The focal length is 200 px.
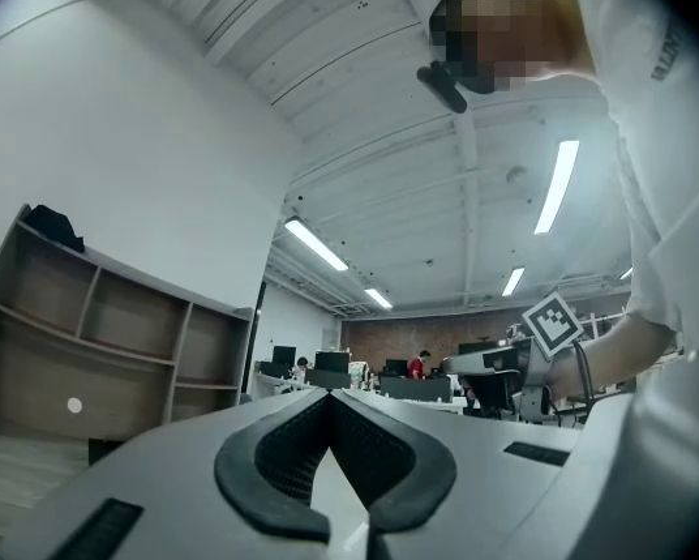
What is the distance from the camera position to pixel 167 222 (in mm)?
569

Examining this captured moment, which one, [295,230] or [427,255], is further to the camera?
[427,255]

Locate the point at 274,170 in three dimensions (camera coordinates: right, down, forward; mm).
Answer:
(-485, -741, 1164)

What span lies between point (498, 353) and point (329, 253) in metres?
2.366

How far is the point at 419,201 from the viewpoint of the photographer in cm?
219.7

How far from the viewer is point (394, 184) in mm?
2006

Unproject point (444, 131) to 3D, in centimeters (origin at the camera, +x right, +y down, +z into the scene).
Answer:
(83.7, -128.0, 141.5)

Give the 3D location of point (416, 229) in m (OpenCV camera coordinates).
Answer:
(0.931, -0.704, 2.646)

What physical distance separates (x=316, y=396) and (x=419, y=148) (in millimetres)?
2045

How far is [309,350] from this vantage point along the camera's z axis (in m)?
4.875

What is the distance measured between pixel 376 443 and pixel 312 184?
2.304 meters

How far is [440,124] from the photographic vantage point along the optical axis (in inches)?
53.69

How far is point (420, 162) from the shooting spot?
1.730 metres

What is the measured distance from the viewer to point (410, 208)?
231.0 centimetres

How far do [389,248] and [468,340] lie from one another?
337.4 centimetres

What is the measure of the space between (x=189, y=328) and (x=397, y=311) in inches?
200.85

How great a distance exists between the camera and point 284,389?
3381 mm

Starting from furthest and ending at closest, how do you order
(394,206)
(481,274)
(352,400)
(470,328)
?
(470,328) > (481,274) > (394,206) > (352,400)

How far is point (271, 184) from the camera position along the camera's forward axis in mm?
1133

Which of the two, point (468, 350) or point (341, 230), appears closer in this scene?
point (341, 230)

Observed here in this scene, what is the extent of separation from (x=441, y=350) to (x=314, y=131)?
16.859ft

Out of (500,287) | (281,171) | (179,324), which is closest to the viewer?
(179,324)

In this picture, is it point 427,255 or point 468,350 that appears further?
point 468,350
